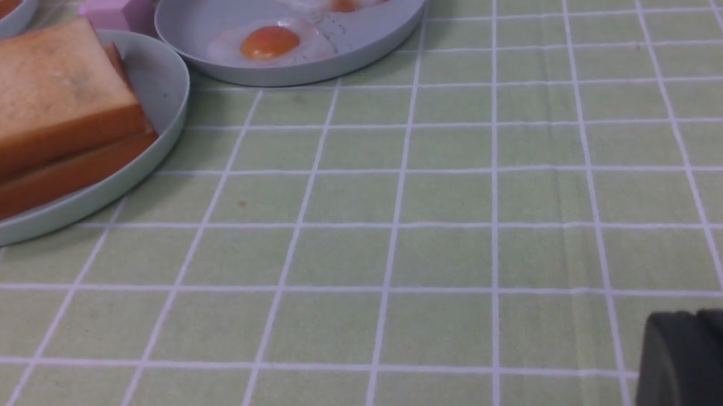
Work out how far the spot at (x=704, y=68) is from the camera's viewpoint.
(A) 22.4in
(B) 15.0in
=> B
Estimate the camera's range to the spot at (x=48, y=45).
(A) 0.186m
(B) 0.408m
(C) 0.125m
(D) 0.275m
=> B
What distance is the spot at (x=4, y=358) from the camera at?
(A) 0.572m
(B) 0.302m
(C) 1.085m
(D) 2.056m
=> B
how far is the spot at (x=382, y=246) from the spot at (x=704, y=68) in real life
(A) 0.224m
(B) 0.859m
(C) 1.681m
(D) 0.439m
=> A
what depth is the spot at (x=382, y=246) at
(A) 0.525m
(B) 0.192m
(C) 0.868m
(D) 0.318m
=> D
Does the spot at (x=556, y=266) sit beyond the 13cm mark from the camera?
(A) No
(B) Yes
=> B
